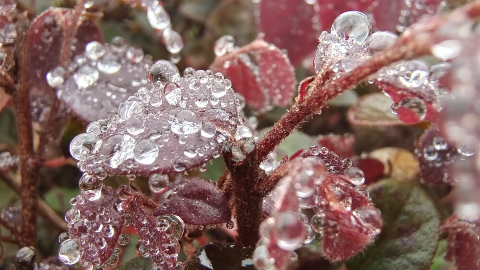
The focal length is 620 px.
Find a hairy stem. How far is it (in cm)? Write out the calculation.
Pixel: (26, 136)
Endpoints: (20, 17), (30, 243)
Apparent size = √((30 - 20)² + (243 - 17)²) = 226 px
Actual size ≈ 3.6 cm
Depth = focal length × actual size / apparent size = 620 × 3.6 / 226 = 9.9 cm
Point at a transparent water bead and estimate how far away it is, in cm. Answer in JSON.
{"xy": [352, 26], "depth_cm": 8.2}
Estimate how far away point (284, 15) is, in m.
0.130
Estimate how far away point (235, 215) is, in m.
0.082
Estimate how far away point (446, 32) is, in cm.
5.8
